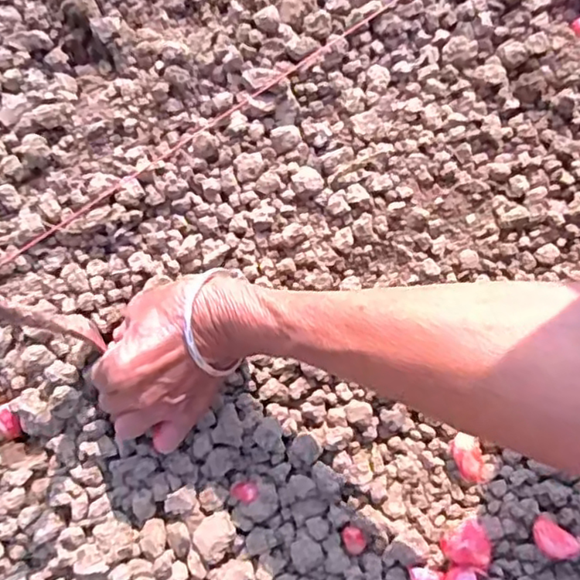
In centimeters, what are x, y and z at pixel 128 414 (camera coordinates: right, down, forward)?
(-10.6, 8.2, 40.2)

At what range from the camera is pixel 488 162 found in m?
0.466

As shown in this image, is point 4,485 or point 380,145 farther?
point 380,145

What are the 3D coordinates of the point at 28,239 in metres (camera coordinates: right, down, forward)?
(-0.189, -0.036, 0.441)

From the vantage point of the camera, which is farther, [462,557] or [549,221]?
[549,221]

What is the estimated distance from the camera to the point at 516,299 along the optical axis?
10.14 inches

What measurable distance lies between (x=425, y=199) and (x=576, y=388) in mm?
260

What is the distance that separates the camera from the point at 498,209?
0.461 metres

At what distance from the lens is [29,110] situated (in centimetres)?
46.8

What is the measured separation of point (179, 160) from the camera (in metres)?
0.464

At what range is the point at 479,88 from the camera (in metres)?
0.474

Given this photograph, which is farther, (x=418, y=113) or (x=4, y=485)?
(x=418, y=113)

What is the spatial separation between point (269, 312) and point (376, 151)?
19.2 centimetres

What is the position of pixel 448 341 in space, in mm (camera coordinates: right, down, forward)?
(68, 22, 263)

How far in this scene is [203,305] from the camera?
36.7cm

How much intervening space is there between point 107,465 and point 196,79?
0.293 metres

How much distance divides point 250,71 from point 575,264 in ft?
0.933

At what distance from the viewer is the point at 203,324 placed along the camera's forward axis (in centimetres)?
36.6

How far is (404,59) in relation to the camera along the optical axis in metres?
0.487

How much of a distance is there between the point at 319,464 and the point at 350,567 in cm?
6.9

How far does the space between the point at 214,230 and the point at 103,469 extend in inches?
7.38
